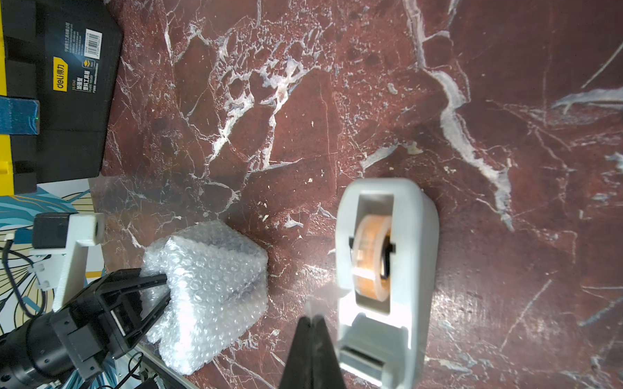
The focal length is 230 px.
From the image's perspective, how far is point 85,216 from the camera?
23.6cm

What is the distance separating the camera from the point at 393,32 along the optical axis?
177 millimetres

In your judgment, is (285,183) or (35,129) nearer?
(285,183)

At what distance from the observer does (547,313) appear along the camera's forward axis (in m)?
0.15

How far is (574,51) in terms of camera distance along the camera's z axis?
0.13 meters

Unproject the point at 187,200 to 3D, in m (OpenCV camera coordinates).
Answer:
(-0.191, 0.008, 0.360)

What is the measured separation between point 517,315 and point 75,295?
387 mm

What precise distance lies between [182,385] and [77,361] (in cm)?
34.8

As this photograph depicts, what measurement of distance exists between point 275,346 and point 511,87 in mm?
336

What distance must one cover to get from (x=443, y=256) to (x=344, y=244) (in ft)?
0.28

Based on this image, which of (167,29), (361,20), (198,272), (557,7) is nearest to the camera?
(557,7)

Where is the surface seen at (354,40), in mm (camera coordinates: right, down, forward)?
(35, -119, 193)

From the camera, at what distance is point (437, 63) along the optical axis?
0.17 meters

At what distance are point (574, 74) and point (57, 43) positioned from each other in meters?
0.58

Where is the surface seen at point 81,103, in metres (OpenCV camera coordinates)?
(-0.411, -0.151, 0.413)

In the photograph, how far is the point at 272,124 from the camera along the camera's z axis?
0.25 meters

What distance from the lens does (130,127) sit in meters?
0.43

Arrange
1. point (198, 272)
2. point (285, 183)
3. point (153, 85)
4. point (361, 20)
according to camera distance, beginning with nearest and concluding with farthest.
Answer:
1. point (361, 20)
2. point (198, 272)
3. point (285, 183)
4. point (153, 85)

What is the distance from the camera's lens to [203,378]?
1.364 feet

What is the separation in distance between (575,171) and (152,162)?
1.653 ft

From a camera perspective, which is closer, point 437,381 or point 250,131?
point 437,381

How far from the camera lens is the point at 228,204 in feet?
1.01

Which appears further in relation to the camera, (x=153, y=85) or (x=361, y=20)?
(x=153, y=85)
